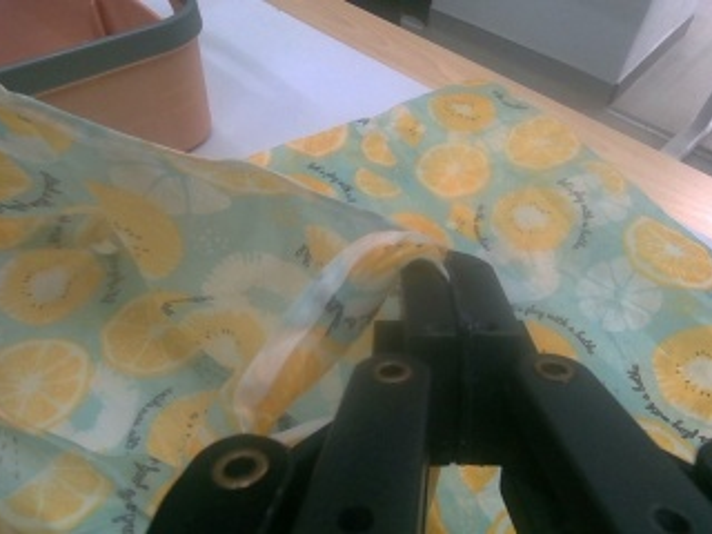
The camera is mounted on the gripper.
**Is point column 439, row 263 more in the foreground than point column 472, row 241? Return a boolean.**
True

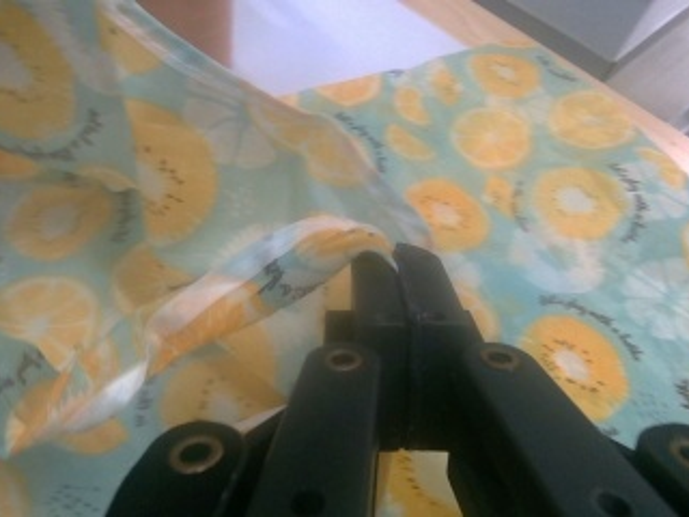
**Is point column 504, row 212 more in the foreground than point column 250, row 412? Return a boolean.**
False

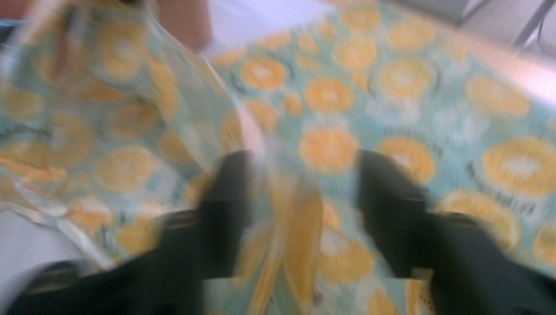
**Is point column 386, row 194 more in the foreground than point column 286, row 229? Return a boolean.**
True

